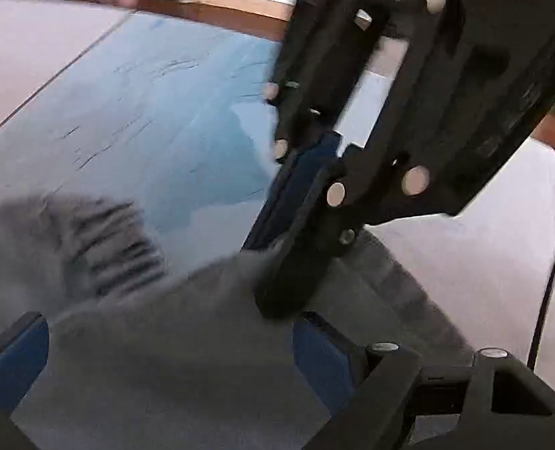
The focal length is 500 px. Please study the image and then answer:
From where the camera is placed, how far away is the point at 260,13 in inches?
76.82

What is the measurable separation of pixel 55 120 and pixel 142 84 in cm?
7.2

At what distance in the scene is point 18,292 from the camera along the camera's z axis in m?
0.229

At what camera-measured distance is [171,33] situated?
404mm

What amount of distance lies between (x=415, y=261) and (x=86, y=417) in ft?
0.621

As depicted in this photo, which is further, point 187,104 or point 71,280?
point 187,104

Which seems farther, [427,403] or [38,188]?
[38,188]

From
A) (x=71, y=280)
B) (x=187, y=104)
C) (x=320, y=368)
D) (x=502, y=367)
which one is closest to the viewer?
(x=502, y=367)

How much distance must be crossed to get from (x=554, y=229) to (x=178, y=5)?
1.943 metres

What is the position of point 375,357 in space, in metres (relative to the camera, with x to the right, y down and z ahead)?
(0.021, 0.028, 0.102)

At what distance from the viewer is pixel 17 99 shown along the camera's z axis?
0.327 meters

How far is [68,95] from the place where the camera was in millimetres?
334

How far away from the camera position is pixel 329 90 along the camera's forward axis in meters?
0.173

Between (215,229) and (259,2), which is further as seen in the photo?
(259,2)

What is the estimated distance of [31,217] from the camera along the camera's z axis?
10.13 inches

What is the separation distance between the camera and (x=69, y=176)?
0.930 feet

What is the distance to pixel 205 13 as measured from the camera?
1.907 metres

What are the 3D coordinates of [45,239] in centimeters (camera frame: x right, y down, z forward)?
(-12.4, 0.9, 25.1)

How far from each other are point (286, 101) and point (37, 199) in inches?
6.72

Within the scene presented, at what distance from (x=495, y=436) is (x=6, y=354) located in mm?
99

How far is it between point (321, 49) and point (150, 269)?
0.144m

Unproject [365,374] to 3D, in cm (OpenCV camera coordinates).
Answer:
(1.9, 3.0, 9.9)

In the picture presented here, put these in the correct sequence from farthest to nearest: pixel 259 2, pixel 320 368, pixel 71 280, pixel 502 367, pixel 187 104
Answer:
pixel 259 2, pixel 187 104, pixel 71 280, pixel 320 368, pixel 502 367
